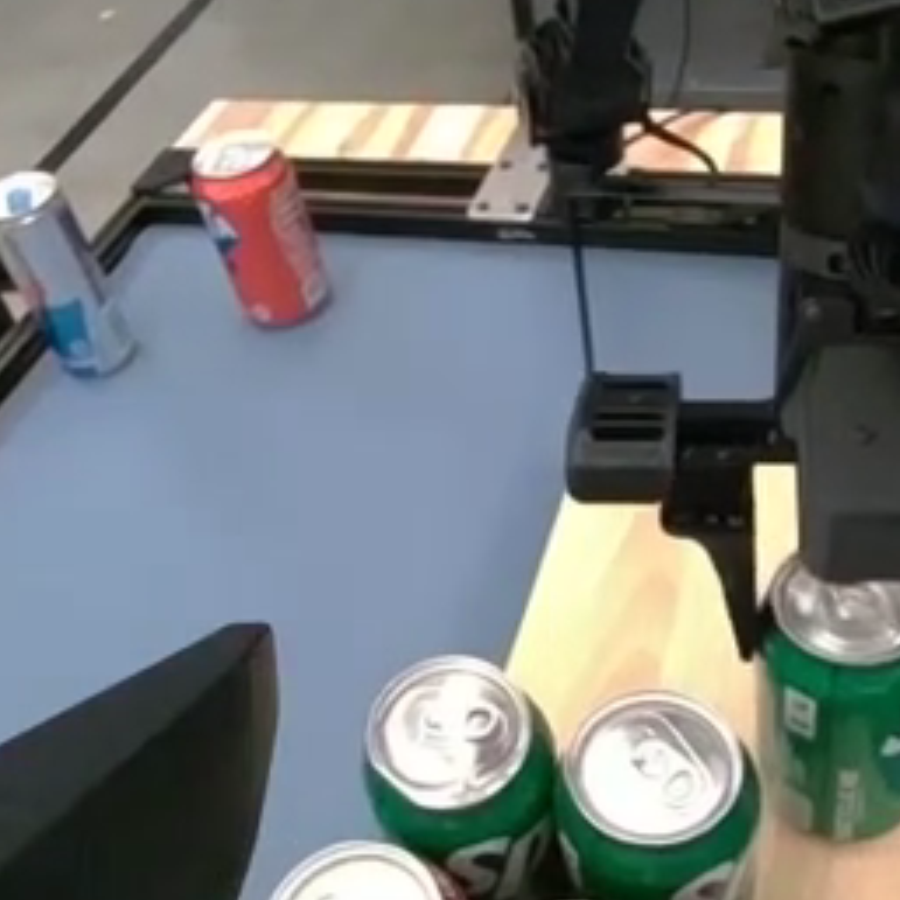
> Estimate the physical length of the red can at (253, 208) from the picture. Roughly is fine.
Approximately 0.13 m.
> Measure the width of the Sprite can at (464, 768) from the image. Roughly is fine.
Approximately 0.08 m.
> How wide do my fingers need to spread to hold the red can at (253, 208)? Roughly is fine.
Approximately 0.06 m.
